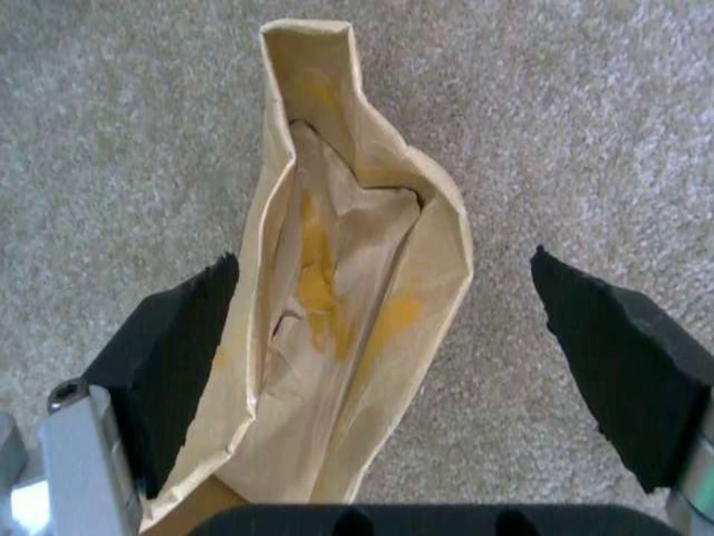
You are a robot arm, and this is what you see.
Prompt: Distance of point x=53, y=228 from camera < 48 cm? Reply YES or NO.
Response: YES

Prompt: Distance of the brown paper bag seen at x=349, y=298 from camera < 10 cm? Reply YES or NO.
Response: NO

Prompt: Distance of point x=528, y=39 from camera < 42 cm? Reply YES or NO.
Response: YES

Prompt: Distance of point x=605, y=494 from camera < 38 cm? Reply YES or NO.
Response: YES

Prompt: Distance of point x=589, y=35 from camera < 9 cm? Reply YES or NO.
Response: NO

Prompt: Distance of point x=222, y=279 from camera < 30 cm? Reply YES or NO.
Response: YES

